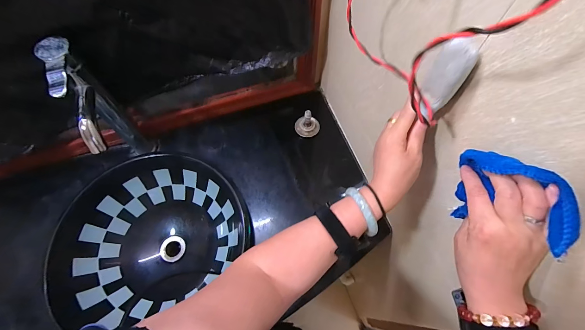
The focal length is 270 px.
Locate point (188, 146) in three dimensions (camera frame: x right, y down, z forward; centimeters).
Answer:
(-27.4, -4.9, 70.7)

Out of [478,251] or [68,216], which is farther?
[68,216]

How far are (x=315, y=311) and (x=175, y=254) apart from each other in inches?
33.32

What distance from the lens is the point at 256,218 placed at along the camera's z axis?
628 millimetres

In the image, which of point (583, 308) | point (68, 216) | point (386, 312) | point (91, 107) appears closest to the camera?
point (583, 308)

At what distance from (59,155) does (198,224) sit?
15.14 inches

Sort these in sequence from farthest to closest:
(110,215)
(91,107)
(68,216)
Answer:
(110,215)
(68,216)
(91,107)

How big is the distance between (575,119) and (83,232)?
821 millimetres

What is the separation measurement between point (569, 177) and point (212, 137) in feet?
2.214

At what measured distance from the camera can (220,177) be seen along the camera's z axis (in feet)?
2.025

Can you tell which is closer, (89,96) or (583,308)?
(583,308)

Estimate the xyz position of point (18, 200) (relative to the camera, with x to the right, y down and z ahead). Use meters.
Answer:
(-0.749, 0.098, 0.736)

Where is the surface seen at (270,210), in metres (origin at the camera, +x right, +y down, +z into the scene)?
(-0.052, 0.107, 0.634)

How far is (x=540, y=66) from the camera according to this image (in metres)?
0.232

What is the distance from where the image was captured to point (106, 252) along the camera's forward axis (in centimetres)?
62.7

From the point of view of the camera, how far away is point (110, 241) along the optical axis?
0.644 m

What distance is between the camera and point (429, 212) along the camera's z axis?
17.94 inches

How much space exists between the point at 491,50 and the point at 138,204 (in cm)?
75.7

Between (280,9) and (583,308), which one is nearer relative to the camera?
(583,308)

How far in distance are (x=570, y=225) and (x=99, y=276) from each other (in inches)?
31.18

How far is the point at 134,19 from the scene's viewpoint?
491 mm

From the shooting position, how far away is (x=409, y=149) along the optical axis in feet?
1.130

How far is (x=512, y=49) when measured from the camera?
9.87 inches
